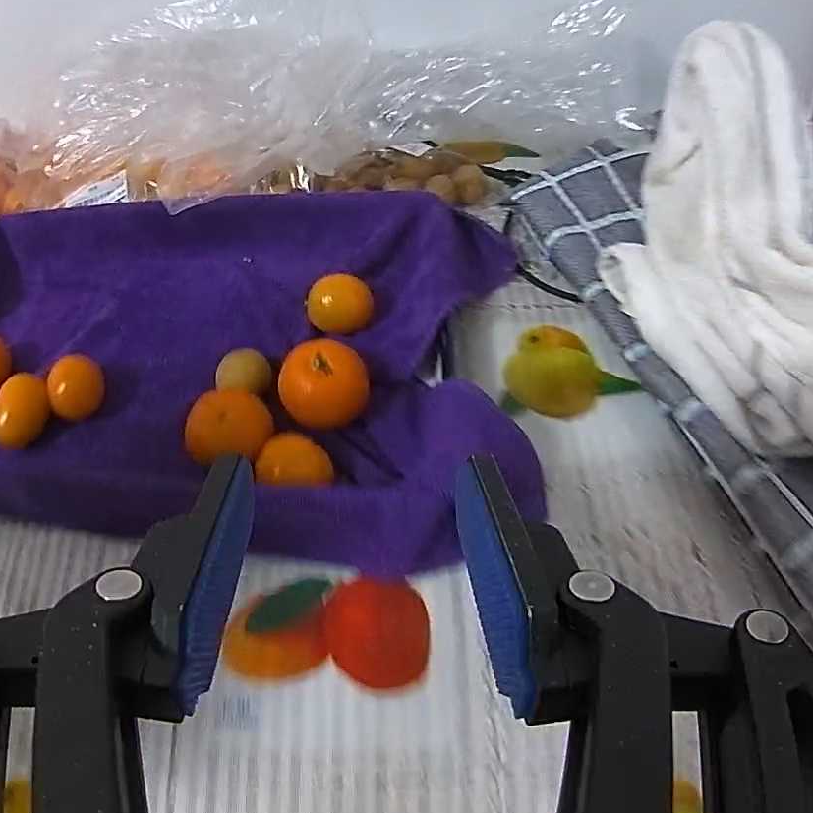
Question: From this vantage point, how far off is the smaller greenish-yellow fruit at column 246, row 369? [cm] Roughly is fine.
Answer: 29 cm

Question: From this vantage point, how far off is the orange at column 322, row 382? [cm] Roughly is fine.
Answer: 27 cm

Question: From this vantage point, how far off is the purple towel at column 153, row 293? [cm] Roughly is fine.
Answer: 37 cm

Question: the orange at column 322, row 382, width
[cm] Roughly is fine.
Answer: 4 cm

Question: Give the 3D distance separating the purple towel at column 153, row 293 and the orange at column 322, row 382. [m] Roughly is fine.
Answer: 0.16 m

